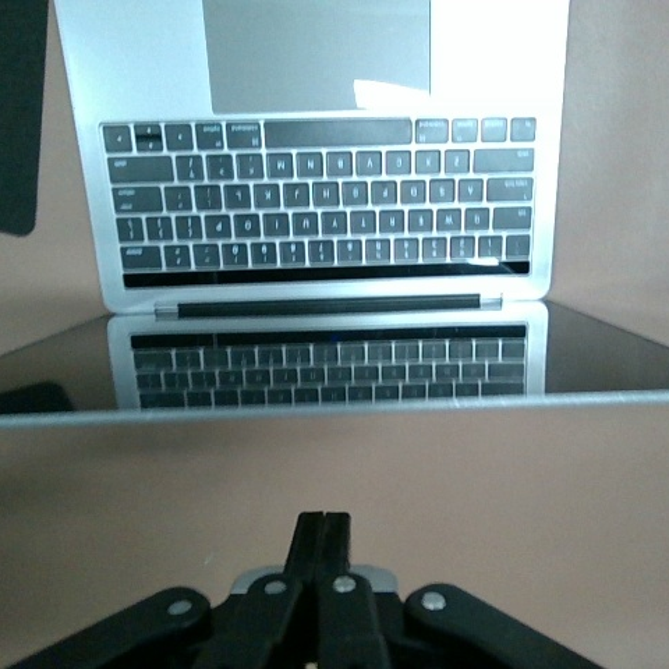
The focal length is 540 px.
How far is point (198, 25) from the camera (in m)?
0.317
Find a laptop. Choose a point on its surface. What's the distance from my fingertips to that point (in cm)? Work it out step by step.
Where the fingertips would meet: at (324, 544), depth: about 16.4 cm
Laptop: at (293, 156), depth: about 34.0 cm
Forward = object depth - fingertip depth = 34.0 - 16.4 = 17.6 cm
Right of the fingertips: about -3.1 cm
Down from the fingertips: about -17.8 cm
Distance = sqrt(forward^2 + right^2 + down^2) = sqrt(17.6^2 + (-3.1)^2 + (-17.8)^2) = 25.2 cm
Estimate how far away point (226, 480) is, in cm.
40.4
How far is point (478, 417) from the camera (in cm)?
40.1
